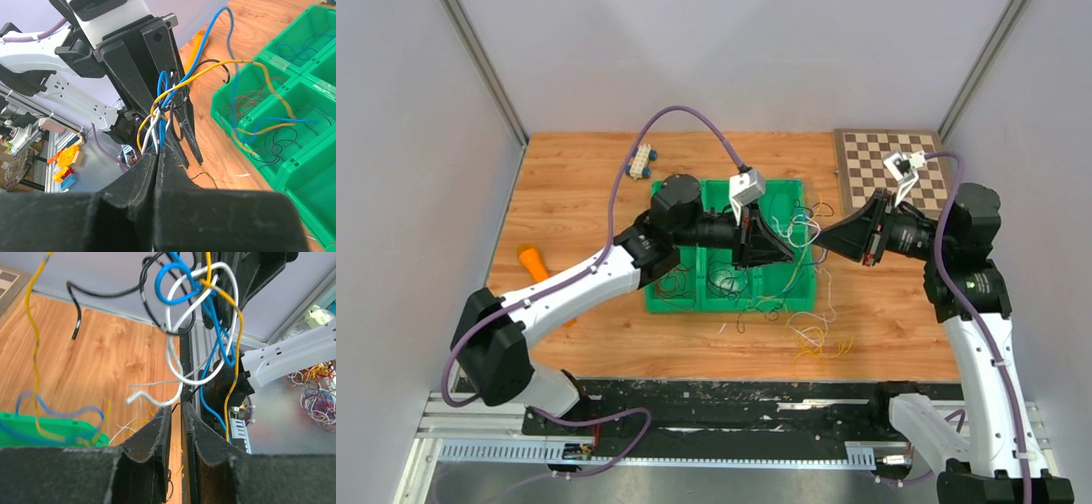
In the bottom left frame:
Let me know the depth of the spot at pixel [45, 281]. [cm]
Around 62.8 cm.

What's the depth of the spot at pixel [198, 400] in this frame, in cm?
Estimated at 54.1 cm.

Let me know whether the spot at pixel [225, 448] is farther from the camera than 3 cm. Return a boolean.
true

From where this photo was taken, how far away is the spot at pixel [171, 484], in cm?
Close to 41.2 cm.

